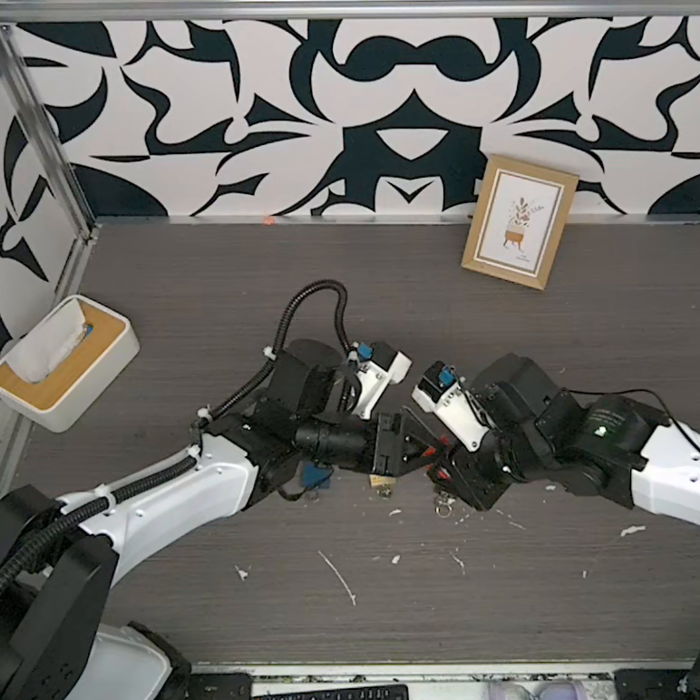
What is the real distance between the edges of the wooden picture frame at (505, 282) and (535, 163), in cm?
20.1
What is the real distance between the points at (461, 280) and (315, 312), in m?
0.528
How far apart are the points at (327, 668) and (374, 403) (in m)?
0.313
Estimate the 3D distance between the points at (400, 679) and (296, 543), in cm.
20.2
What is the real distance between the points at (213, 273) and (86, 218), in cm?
27.9
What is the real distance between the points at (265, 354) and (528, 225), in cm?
58.5
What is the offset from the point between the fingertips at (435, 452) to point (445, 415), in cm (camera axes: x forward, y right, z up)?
-8.3, 0.4, 5.7
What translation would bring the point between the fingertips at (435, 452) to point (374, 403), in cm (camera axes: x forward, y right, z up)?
-4.7, -7.1, 6.4
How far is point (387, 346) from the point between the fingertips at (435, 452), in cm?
13.5
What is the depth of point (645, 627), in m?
0.823
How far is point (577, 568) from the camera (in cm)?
85.7
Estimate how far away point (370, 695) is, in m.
0.748
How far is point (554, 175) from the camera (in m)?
1.097
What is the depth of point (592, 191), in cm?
126.6
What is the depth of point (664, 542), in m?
0.879
